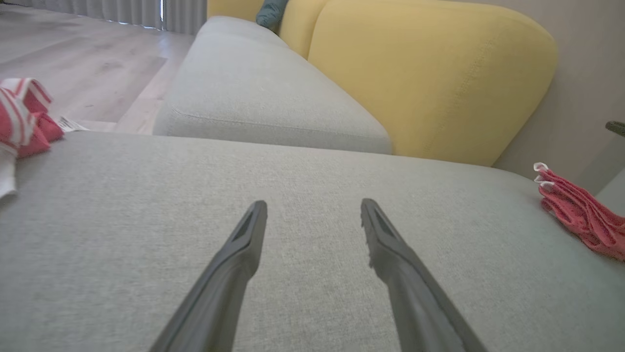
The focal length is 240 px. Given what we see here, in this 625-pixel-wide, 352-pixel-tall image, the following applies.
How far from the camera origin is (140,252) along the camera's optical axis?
0.507ft

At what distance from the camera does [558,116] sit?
0.578 metres

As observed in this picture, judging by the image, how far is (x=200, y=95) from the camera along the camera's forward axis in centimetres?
48.1

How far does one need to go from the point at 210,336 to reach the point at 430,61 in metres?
0.699

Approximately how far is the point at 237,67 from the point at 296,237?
63.4 cm

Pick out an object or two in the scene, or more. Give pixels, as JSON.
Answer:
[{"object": "red-and-white striped cloth", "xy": [19, 112]}]

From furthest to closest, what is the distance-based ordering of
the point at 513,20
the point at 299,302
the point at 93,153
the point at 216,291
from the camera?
1. the point at 513,20
2. the point at 93,153
3. the point at 299,302
4. the point at 216,291

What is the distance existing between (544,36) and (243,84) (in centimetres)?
69.3

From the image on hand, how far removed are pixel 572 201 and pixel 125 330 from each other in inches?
21.31

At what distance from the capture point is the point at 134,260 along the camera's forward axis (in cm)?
14.9

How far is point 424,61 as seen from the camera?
595 mm

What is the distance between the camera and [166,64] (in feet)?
5.623

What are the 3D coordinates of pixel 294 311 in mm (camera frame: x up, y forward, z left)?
(-78, 148, 11)

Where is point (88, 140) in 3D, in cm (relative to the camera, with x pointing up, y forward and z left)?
(5.3, 25.6, 25.0)

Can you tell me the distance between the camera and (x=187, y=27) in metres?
2.847

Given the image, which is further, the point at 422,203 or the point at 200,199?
the point at 422,203

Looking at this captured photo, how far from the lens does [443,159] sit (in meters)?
0.617

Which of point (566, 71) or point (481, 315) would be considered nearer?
point (481, 315)
